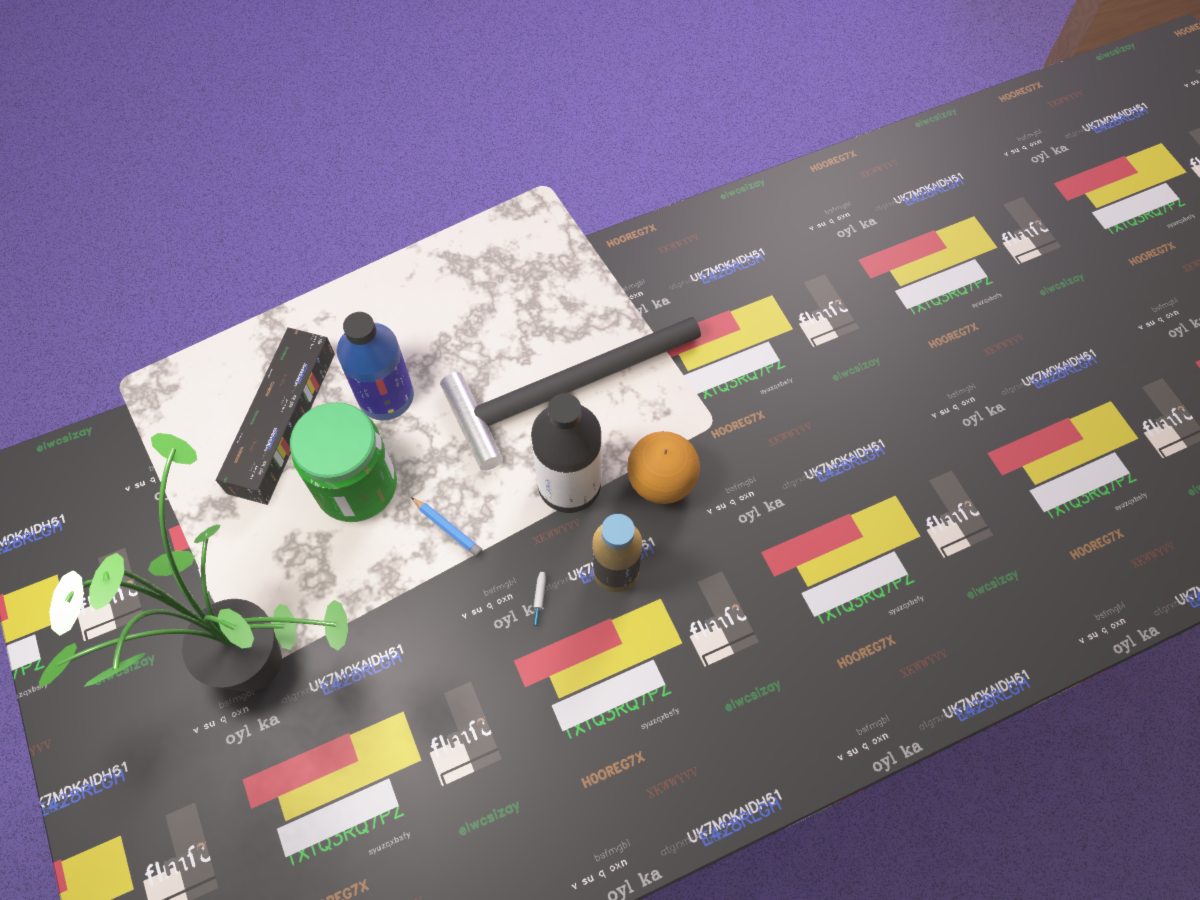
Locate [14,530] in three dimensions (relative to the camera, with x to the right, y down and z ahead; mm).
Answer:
(-601, 83, 1083)

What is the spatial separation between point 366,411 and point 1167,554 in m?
0.841

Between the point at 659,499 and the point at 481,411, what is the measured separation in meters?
0.213

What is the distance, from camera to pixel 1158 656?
1.657 meters

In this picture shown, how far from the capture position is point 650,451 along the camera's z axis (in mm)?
1048

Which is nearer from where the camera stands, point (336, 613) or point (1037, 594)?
point (336, 613)

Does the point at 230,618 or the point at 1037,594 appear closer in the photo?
the point at 230,618

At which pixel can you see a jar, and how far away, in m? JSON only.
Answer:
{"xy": [343, 461], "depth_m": 0.990}

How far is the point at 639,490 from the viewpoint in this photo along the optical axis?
1.061 meters

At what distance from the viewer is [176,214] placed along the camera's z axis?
79.40 inches

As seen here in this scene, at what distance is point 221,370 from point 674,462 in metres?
0.515

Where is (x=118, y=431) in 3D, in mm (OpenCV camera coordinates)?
(-516, -20, 1131)

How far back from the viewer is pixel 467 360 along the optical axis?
1.168 meters

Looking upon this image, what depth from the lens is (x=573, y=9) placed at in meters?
2.247

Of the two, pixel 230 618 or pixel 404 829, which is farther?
pixel 404 829

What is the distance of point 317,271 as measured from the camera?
1.962 m

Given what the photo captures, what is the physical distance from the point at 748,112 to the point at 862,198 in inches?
37.09

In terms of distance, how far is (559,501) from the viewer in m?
1.066
